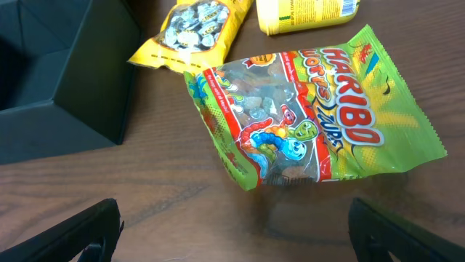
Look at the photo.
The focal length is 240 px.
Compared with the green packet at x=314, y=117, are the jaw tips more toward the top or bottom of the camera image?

bottom

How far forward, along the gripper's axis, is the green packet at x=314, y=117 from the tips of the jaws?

roughly 0.092 meters

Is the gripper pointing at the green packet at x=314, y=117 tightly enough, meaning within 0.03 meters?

no

